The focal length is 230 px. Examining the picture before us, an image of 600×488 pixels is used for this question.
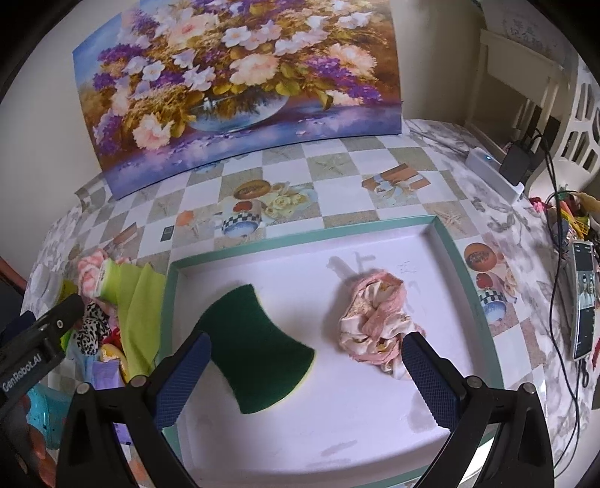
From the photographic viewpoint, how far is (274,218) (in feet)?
0.896

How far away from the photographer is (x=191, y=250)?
0.868ft

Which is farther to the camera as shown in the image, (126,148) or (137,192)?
(137,192)

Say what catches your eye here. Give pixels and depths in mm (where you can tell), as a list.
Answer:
- checkered tablecloth (338, 165): 311 mm
- flower painting (233, 83): 268 mm
- phone (583, 300)
- charger (517, 164)
- dark green sponge (255, 345): 169 mm
- white tray (468, 287): 180 mm

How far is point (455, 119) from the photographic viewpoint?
0.399 meters

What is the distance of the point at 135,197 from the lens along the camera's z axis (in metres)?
0.351

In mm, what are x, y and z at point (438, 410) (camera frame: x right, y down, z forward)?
(51, 55, 63)

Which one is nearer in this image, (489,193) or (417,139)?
(489,193)

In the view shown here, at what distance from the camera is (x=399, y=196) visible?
274mm

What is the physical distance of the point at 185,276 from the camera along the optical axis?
0.237 meters

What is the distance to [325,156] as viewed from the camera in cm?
32.6

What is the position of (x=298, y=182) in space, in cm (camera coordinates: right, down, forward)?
(-0.8, -11.2, 30.1)

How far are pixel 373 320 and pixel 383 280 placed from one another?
44mm

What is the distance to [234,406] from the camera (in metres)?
0.171

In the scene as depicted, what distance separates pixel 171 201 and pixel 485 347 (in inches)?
17.93

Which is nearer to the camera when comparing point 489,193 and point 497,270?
point 497,270

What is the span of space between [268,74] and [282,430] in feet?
1.482

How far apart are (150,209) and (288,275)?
282 mm
